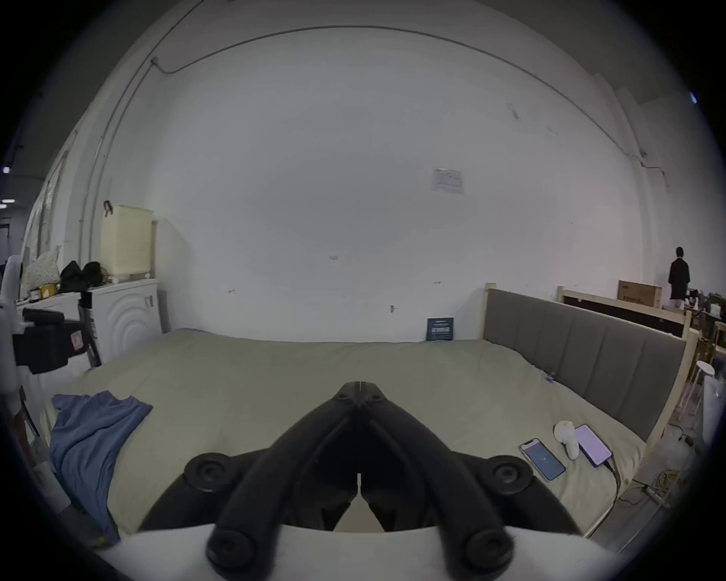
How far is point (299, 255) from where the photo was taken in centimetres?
116.1

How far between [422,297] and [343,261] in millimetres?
504

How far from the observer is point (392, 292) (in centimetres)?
121.5

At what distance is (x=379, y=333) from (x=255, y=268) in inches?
32.49

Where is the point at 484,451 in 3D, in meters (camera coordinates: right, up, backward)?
(0.296, -0.388, -0.371)

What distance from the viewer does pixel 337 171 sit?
1114 millimetres

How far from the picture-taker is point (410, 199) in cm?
115.8

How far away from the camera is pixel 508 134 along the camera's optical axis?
1116mm

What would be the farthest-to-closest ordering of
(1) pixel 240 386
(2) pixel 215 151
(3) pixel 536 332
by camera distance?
(2) pixel 215 151 > (3) pixel 536 332 > (1) pixel 240 386

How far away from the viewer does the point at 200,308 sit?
3.797ft

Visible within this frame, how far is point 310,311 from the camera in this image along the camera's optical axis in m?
1.197

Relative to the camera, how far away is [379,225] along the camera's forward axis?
1.167m

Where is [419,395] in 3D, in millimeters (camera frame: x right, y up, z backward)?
(186, -347, -646)

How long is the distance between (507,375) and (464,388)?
0.204 m

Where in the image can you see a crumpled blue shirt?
(90,437)

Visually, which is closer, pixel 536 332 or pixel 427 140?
pixel 536 332

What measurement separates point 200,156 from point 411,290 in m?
1.713

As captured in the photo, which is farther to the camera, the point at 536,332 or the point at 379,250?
the point at 379,250
